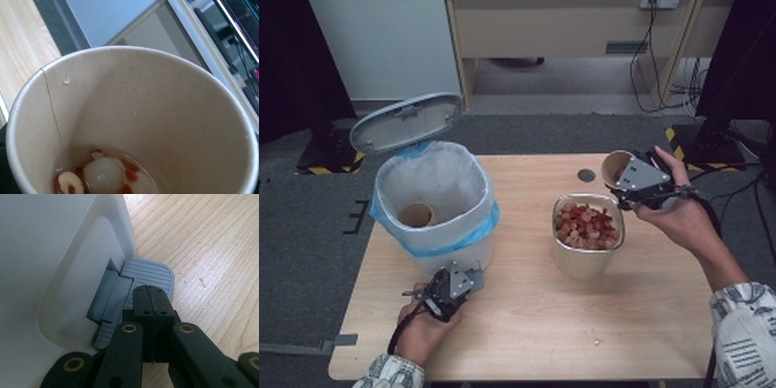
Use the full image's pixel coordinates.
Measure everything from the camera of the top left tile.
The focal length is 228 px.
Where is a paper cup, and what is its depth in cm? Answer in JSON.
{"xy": [133, 136], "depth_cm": 12.9}
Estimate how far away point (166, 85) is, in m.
0.10
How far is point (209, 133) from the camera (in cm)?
8.7
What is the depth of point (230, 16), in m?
1.46
